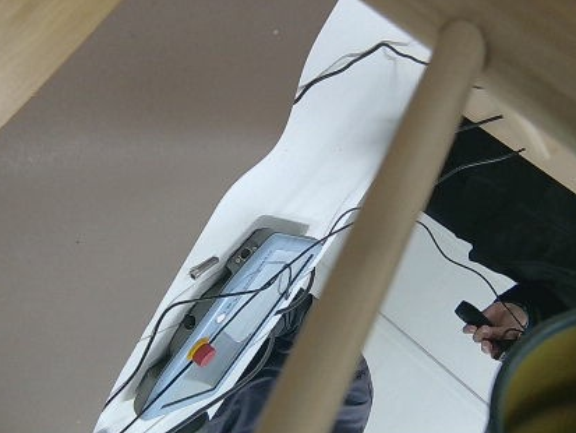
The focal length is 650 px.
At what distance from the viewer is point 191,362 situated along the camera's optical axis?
2.644ft

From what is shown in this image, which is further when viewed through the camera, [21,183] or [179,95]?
[179,95]

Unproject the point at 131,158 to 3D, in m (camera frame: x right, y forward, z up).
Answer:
(-0.070, 0.292, 0.026)

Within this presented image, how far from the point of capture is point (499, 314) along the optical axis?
117.5cm

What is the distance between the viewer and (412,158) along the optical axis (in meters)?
0.11

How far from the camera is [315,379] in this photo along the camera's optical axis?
3.57 inches

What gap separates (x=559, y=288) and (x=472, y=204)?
0.754 feet

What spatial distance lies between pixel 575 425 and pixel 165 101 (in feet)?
0.67

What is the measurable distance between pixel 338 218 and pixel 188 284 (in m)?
0.36

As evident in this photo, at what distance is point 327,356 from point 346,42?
0.59 metres

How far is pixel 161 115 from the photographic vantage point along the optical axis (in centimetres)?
28.7

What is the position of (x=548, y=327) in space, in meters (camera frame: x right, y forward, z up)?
(0.058, 0.144, -0.025)

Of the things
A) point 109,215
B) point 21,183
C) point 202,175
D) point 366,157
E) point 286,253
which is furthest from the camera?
point 366,157

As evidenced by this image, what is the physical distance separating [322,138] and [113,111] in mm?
517

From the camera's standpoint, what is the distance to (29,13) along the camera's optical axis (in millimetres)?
190

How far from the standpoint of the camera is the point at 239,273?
77.2 centimetres

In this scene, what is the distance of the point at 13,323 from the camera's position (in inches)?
11.99

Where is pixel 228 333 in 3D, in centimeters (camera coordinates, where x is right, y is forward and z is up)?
(-8.0, 86.2, -15.5)

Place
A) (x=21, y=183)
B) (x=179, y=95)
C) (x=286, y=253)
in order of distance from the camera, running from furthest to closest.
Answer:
(x=286, y=253) > (x=179, y=95) > (x=21, y=183)

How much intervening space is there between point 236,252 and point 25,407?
16.70 inches

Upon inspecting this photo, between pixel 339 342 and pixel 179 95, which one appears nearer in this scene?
pixel 339 342

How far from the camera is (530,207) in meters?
1.19

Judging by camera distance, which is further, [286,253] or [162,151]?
[286,253]
